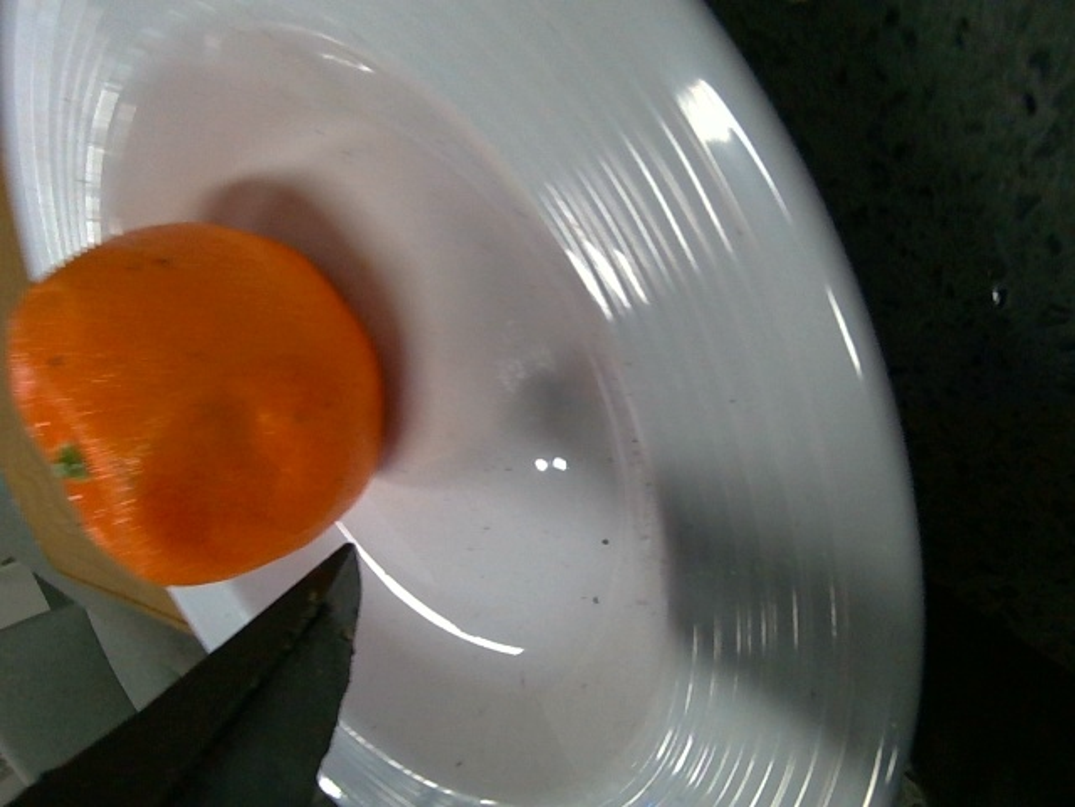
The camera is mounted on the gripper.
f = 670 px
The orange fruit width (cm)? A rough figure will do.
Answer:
6cm
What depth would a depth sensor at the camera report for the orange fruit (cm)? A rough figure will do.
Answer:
11cm
